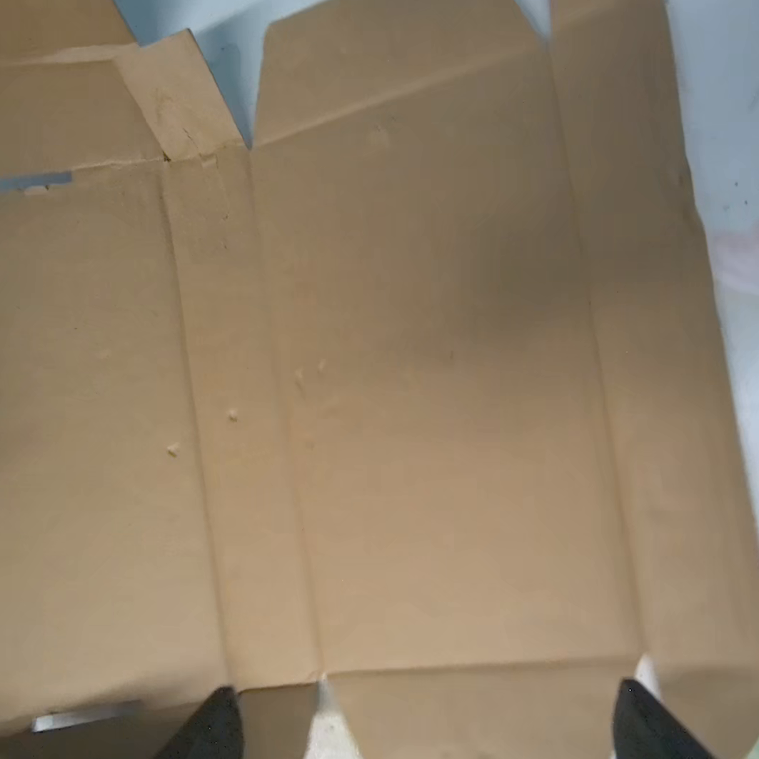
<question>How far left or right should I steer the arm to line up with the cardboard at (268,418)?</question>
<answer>Estimate: 78 millimetres left.</answer>
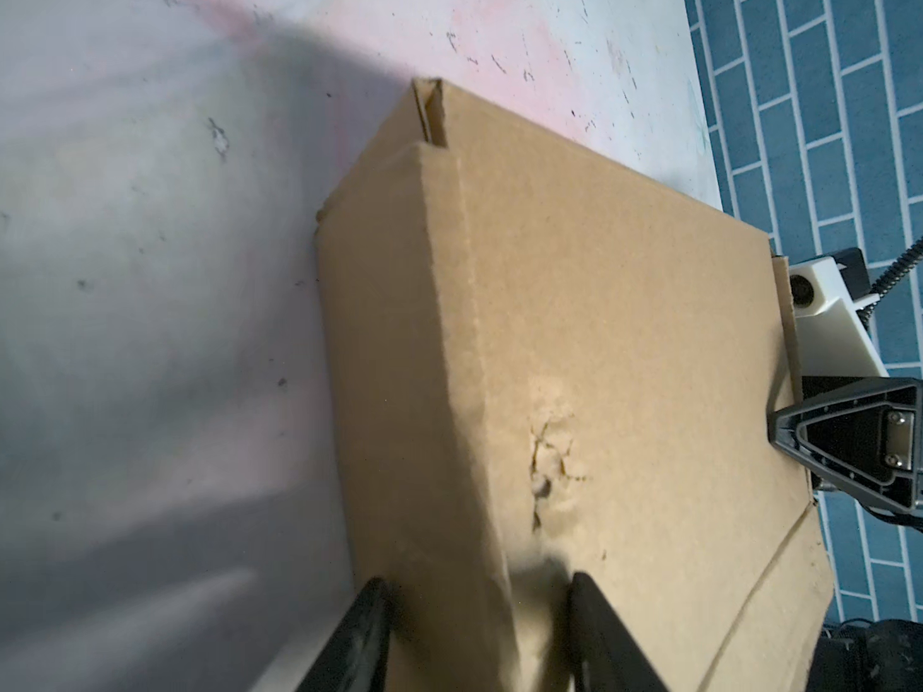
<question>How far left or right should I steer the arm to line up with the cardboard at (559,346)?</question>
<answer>Estimate: 22 millimetres right.</answer>
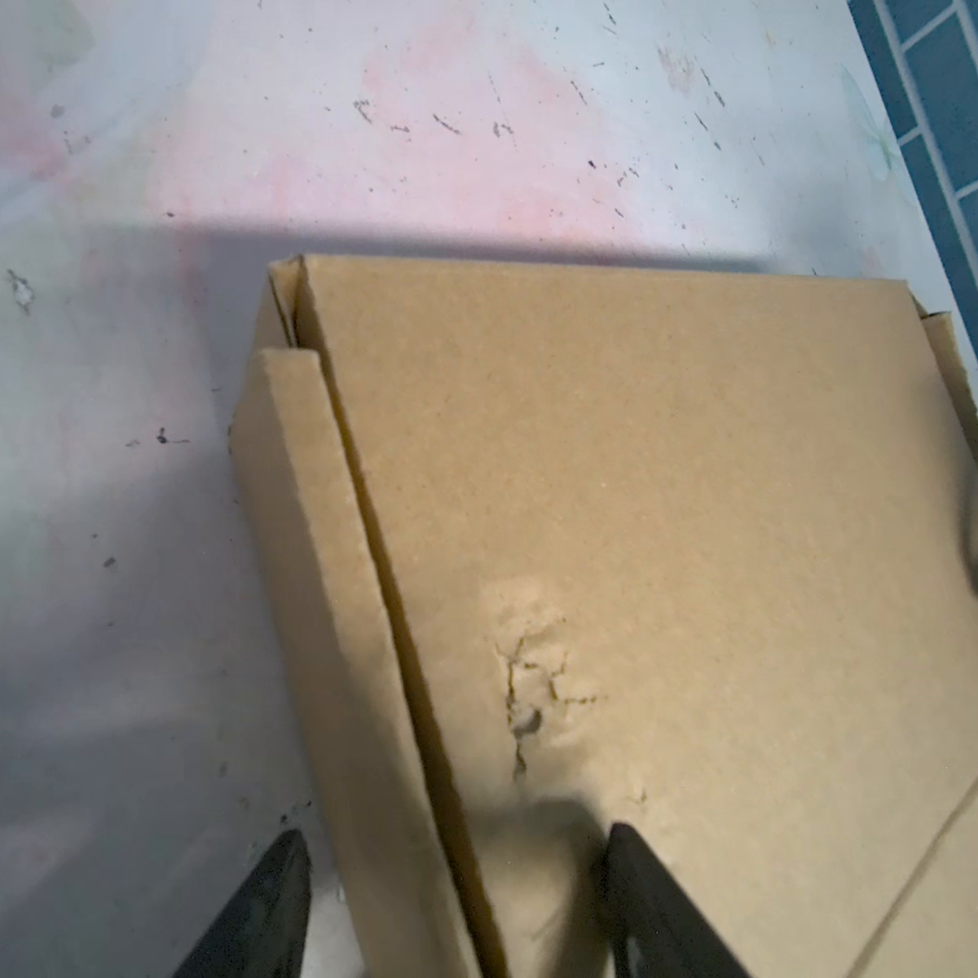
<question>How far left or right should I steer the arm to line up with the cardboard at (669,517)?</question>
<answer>Estimate: 52 millimetres right.</answer>
